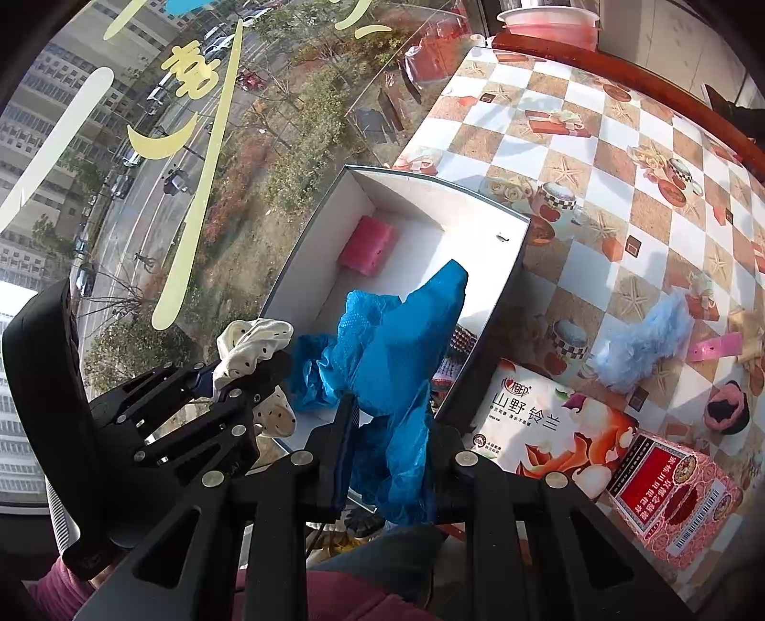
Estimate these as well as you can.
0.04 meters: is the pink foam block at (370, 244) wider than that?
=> Yep
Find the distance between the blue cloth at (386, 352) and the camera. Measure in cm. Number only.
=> 10.9
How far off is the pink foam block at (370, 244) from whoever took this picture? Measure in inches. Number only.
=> 13.6
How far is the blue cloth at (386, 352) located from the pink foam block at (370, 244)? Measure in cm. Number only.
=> 26.2
